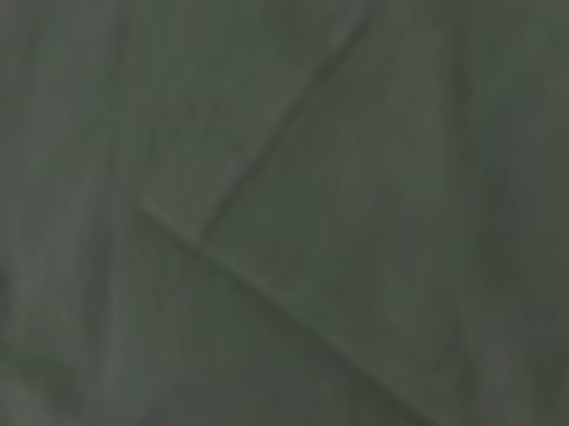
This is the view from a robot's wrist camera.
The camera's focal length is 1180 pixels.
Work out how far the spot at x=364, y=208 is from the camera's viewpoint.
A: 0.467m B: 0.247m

B

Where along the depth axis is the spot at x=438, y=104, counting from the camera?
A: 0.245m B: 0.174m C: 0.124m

A

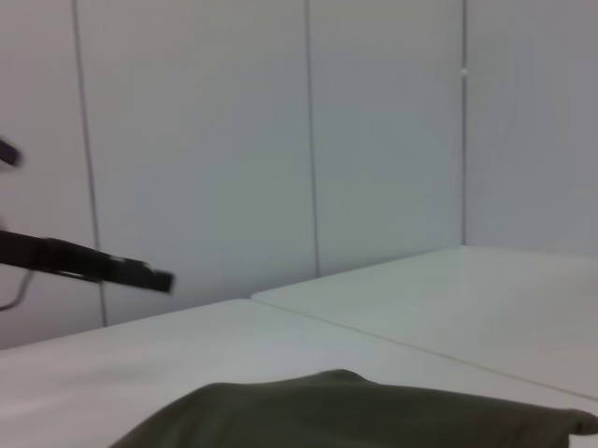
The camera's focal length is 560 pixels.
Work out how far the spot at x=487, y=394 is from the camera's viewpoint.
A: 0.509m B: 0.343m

A

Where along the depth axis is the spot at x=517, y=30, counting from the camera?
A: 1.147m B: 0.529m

A

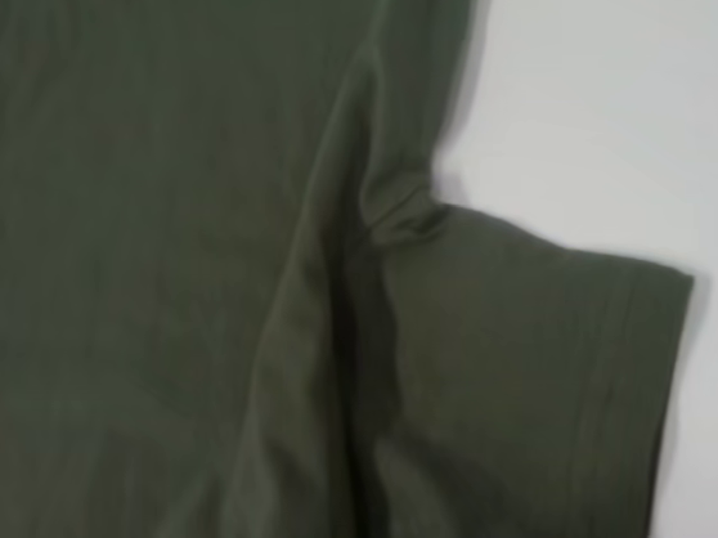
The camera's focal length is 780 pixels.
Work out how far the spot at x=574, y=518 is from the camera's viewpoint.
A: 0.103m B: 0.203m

B

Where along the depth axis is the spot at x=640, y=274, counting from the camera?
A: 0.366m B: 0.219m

B

